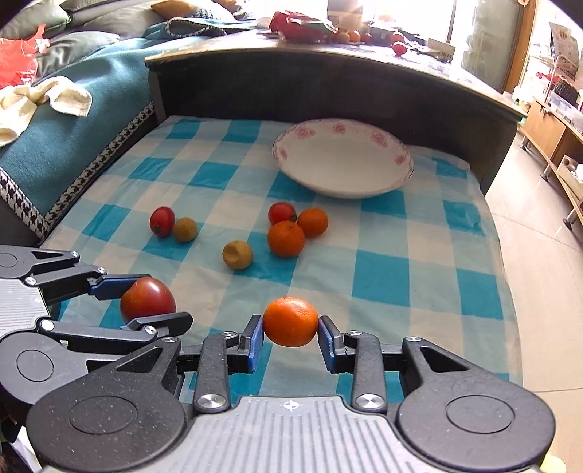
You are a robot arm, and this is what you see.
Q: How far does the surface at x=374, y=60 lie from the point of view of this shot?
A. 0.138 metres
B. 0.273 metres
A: B
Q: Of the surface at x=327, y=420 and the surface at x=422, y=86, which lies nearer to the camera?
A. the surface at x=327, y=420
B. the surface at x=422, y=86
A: A
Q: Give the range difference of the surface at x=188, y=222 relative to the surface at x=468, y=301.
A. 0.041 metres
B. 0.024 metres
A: A
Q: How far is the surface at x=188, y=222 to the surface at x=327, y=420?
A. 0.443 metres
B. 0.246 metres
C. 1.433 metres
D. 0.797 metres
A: B
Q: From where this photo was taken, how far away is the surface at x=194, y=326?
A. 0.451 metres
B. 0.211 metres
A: B
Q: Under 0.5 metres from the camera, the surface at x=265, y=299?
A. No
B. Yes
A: B
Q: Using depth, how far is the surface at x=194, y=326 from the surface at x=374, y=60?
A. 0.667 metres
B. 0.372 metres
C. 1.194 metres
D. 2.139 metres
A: B
